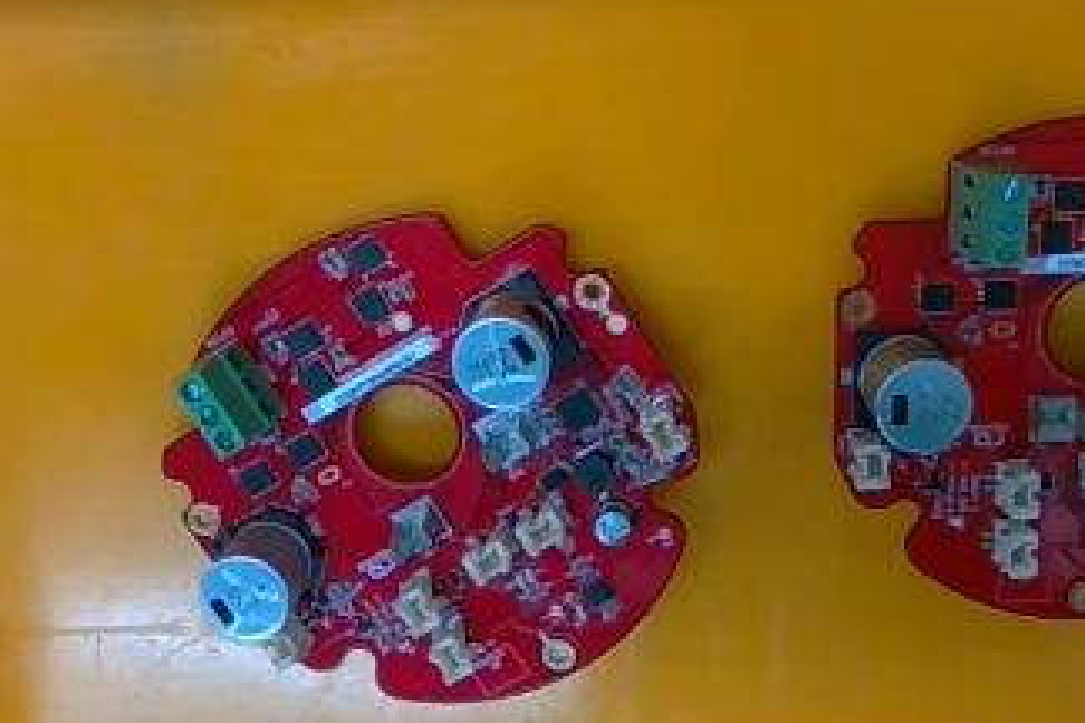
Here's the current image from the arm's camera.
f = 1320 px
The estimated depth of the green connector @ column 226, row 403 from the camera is twenty-two centimetres.
